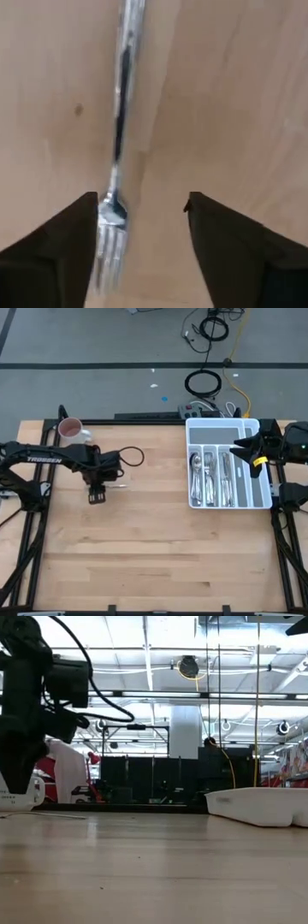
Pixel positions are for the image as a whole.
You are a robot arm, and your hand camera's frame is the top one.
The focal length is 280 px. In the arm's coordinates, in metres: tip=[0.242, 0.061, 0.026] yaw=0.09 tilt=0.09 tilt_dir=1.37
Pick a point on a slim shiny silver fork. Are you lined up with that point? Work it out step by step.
Slim shiny silver fork: pixel (117, 162)
Spot straight below the gripper: (140, 175)
Error right in the image ≈ -0.011 m
Error up in the image ≈ 0.007 m
Image right, in the arm's axes = (cos(yaw), sin(yaw)) = (cos(0.09), sin(0.09)) = (0.996, 0.090)
Image up, in the arm's axes = (-sin(yaw), cos(yaw)) = (-0.090, 0.996)
Move = error right × image right + error up × image up = -0.011 × (0.996, 0.090) + 0.007 × (-0.090, 0.996) = (-0.012, 0.006) m
New position = tip + move = (0.242, 0.061) + (-0.012, 0.006) = (0.230, 0.067) m
Length of the move = √((-0.012)² + 0.006²) = 0.013 m
Lined up (within 0.02 m)? 0.013 < 0.02, so yes
